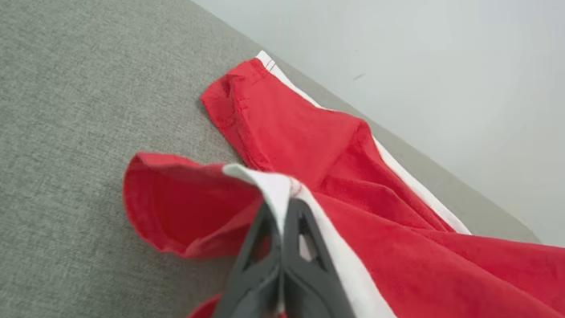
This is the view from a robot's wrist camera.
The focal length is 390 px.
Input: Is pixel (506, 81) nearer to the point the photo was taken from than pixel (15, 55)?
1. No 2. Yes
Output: 1
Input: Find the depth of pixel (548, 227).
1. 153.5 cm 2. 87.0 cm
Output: 2
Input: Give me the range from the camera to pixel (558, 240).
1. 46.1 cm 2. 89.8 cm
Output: 2
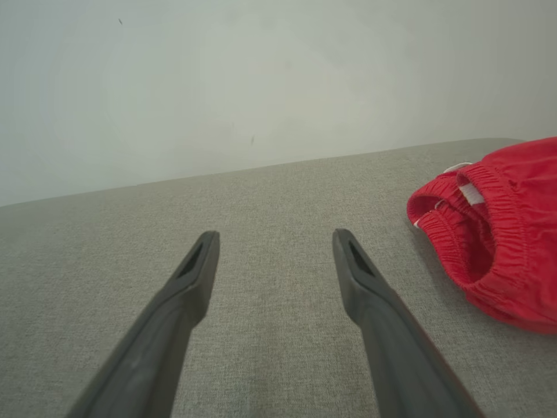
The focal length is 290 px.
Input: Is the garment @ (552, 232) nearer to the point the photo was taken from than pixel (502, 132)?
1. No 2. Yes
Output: 2
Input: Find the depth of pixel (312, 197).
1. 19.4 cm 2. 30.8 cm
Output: 2
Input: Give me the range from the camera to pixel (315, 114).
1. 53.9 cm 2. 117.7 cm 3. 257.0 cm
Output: 1
